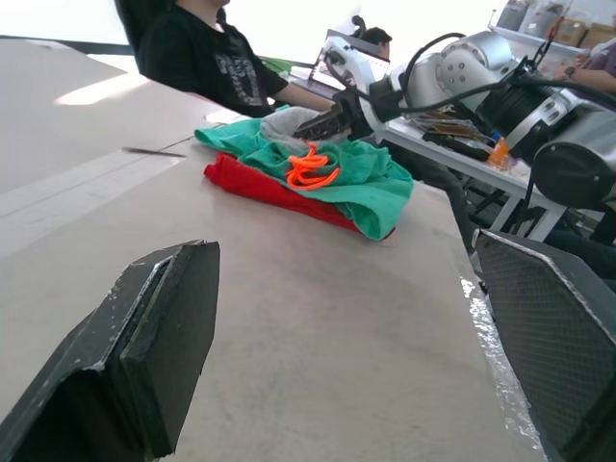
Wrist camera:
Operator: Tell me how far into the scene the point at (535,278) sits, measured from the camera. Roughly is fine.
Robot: about 3 in
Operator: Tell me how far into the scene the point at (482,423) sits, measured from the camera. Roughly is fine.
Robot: about 9 in
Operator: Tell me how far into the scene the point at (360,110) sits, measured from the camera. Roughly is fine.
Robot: about 17 in
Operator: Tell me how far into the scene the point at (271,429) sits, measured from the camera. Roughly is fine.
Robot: about 7 in
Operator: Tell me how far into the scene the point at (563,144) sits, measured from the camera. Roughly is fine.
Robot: about 13 in
